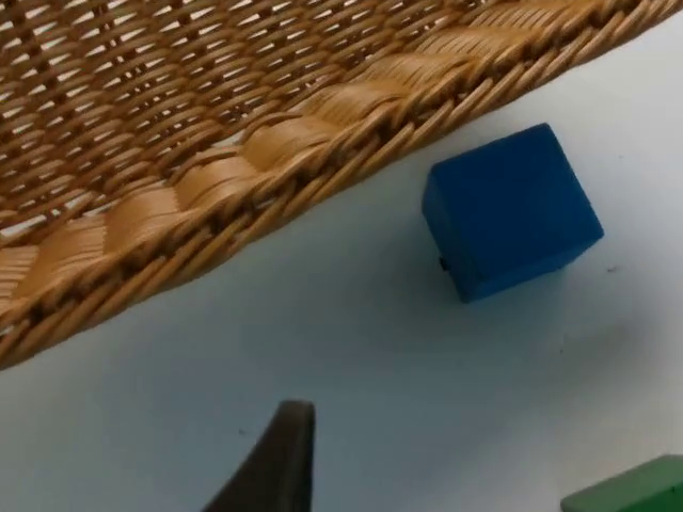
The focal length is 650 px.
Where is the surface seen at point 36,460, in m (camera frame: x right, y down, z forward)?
(-0.130, 0.080, 0.282)

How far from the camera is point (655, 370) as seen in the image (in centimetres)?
27.9

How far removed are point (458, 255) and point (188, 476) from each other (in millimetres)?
147

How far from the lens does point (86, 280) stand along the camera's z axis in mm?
158

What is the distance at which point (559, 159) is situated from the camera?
0.819 feet

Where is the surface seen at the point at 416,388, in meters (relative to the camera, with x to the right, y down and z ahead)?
(0.033, 0.050, 0.282)

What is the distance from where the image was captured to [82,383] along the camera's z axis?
28.9 cm

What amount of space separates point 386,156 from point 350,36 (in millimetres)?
153

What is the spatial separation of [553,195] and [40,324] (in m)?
0.181

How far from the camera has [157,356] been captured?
29.1 centimetres

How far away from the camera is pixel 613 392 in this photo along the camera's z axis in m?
0.278

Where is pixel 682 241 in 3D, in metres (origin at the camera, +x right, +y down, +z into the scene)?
(0.152, -0.015, 0.292)

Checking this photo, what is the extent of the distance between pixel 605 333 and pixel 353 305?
11.0 cm

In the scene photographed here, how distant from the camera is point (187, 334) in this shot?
0.959 feet

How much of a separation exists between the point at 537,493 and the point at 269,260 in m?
0.152

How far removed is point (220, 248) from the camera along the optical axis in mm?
159

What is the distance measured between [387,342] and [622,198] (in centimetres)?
12.6

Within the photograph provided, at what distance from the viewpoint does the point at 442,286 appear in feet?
0.957
